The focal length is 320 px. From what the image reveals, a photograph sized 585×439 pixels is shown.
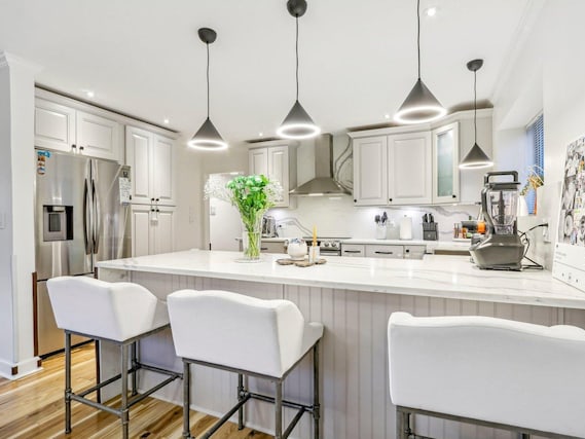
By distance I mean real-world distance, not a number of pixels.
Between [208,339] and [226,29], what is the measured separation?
6.29ft

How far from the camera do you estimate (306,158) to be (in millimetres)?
4932

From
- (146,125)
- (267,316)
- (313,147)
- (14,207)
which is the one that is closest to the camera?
(267,316)

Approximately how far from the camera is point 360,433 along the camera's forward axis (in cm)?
156

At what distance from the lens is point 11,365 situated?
2562 mm

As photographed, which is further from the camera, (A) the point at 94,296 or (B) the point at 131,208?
(B) the point at 131,208

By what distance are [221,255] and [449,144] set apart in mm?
2869

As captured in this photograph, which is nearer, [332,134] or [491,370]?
[491,370]

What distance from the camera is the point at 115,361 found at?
222cm

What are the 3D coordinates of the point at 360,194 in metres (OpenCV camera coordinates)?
(0.90, -0.33, 4.26)

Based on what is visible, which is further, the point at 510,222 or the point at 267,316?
the point at 510,222

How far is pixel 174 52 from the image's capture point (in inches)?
95.8

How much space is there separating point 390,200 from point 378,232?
50 centimetres

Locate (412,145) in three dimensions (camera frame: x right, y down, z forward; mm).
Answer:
(1485, -912, 3937)

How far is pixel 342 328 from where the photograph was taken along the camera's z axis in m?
1.59

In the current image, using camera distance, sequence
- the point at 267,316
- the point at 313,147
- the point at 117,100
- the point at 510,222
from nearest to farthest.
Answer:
the point at 267,316 < the point at 510,222 < the point at 117,100 < the point at 313,147

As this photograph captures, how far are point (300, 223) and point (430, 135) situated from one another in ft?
7.22

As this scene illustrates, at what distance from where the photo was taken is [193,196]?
5282mm

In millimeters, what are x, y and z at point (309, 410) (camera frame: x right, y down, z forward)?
(88, 937, 1587)

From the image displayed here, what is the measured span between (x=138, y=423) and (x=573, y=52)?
295 cm

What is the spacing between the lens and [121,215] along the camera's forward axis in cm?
356

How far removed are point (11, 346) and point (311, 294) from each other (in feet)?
8.17

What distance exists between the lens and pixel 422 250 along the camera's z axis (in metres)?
3.61
